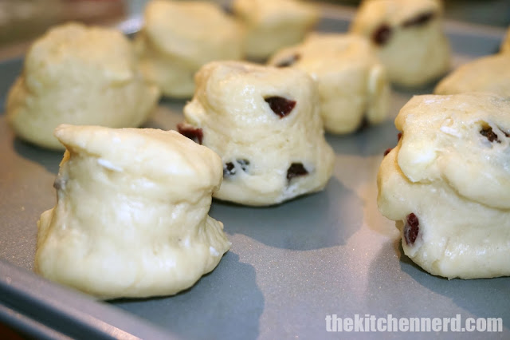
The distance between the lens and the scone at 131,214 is 0.23 m.
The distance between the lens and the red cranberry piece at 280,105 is 0.28 m.
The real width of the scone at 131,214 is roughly 0.06 m.
